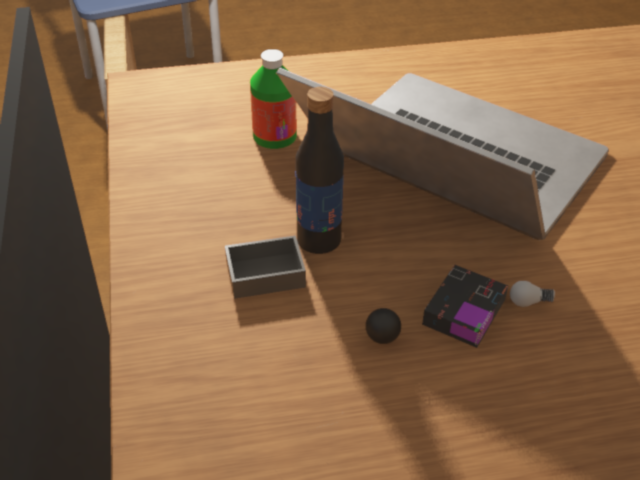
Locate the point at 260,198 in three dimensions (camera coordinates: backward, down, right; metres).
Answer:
(-1.220, -0.059, -0.084)

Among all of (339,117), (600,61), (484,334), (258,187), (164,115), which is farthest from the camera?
(600,61)

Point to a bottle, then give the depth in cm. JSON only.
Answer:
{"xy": [319, 178], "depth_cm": 105.1}

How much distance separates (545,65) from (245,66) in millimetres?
513

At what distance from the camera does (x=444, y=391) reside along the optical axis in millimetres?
980

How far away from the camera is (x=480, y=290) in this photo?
1056mm

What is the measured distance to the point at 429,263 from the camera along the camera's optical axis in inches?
44.45

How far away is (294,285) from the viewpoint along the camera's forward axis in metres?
1.088

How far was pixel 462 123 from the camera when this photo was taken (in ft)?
4.379

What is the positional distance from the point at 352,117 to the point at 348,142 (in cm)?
11.5

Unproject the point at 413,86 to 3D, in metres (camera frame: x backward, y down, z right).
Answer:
(-1.408, -0.250, 0.152)

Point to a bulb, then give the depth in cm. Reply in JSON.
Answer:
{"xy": [530, 294], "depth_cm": 105.4}

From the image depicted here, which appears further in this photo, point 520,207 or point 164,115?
point 164,115

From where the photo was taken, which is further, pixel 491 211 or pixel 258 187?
pixel 258 187

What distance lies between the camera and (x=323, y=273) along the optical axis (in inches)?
43.86

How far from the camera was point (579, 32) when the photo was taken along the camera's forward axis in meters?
1.561

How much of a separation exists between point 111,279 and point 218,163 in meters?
0.266

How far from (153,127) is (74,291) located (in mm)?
333

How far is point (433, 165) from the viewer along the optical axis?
3.644 ft
